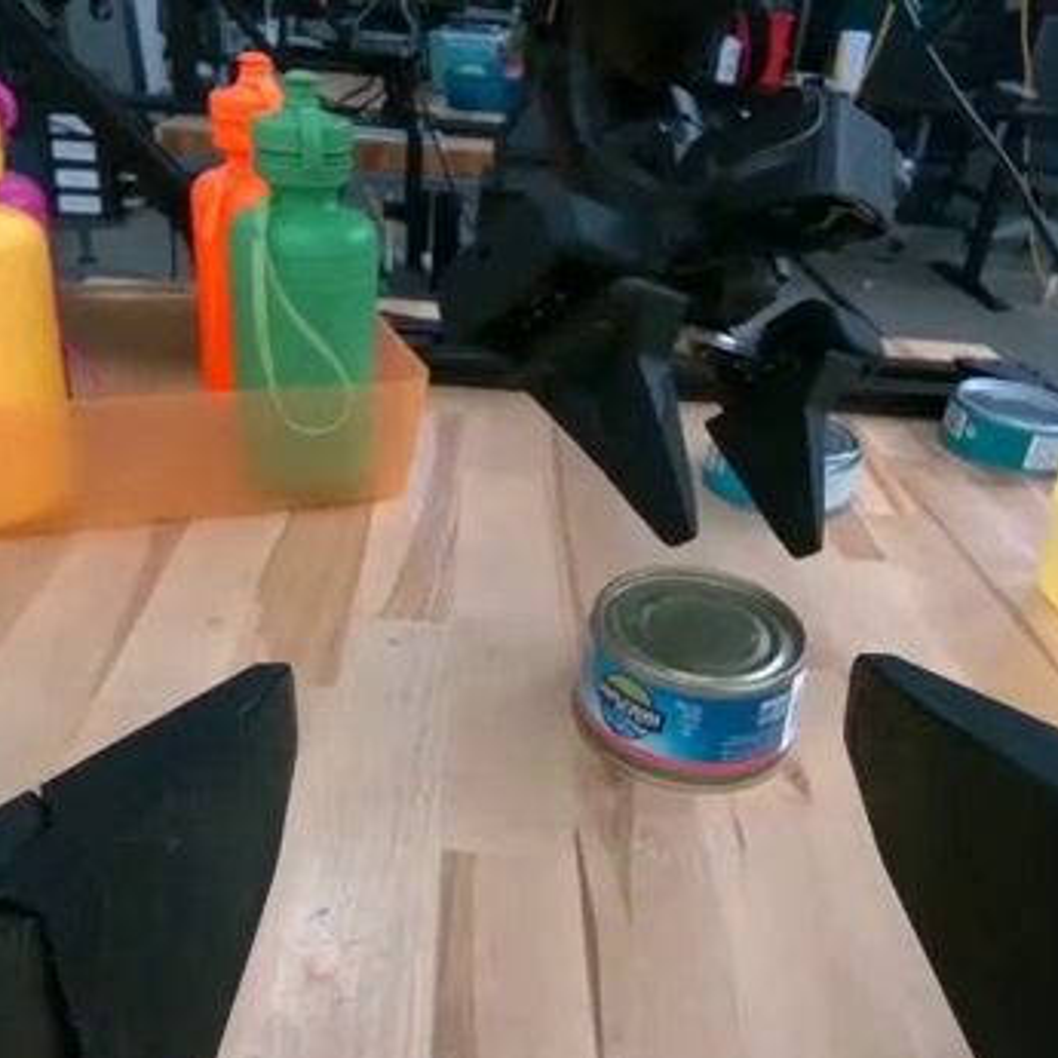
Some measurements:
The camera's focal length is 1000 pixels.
width of the tuna can @ (694, 673)	0.074 m
real distance the tuna can @ (694, 673) to the lid @ (305, 136)	0.298 m
depth order the lid @ (305, 136) vs the tuna can @ (694, 673) - farther	The lid
